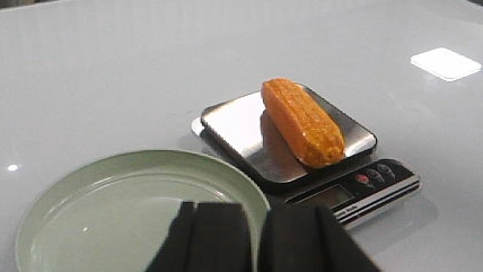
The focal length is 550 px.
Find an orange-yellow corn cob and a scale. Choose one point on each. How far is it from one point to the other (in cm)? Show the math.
Orange-yellow corn cob: at (310, 133), depth: about 47.8 cm
Scale: at (361, 186), depth: about 50.1 cm
Offset across the image: about 6.9 cm
Depth offset = 50.1 - 47.8 = 2.3 cm
Distance = sqrt(offset across the image^2 + depth offset^2) = sqrt(6.9^2 + 2.3^2) = 7.3 cm
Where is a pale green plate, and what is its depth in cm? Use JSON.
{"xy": [93, 233], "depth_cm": 45.3}
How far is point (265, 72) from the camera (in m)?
0.723
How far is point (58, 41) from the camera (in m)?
0.769
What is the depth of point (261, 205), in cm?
46.9
